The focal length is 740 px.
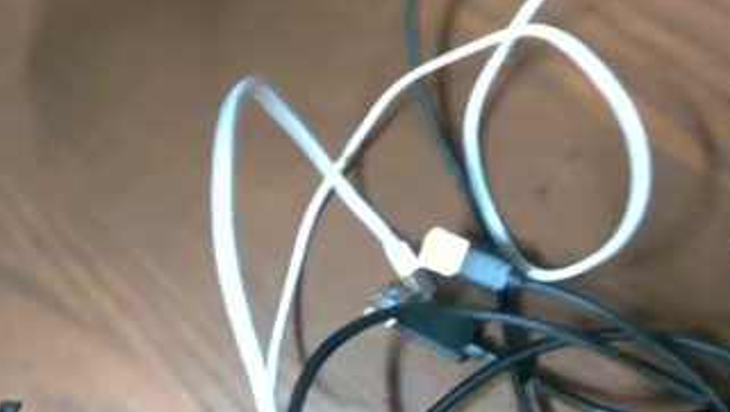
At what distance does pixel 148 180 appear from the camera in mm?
317

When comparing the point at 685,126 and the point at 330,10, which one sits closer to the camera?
the point at 685,126

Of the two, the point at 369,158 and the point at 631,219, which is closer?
the point at 631,219

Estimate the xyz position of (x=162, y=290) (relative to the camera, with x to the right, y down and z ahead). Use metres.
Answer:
(-0.081, 0.034, 0.299)

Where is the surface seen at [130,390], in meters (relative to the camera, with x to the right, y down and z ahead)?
(-0.090, 0.072, 0.288)

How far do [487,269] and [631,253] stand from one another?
49 mm

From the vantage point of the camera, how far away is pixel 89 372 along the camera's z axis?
29.6cm

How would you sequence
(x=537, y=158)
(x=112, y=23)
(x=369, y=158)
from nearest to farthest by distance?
1. (x=537, y=158)
2. (x=369, y=158)
3. (x=112, y=23)

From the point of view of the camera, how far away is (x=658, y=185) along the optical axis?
0.834 ft

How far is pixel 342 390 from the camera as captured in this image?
0.264m

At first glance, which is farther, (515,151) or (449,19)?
(449,19)

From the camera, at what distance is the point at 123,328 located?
0.978ft

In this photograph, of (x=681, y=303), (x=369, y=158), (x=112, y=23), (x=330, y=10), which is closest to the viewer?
(x=681, y=303)

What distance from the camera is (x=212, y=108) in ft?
1.052

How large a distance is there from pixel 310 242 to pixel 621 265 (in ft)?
0.378

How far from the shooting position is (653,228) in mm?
250

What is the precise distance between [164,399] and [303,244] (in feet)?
0.259

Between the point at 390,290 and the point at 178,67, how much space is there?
0.476 ft

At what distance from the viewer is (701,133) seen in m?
0.256

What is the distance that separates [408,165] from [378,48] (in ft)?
0.178

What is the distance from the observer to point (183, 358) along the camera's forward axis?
0.939 ft

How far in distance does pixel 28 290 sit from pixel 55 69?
0.107 m

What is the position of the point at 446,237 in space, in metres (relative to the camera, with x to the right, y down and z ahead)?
(0.030, 0.011, 0.265)
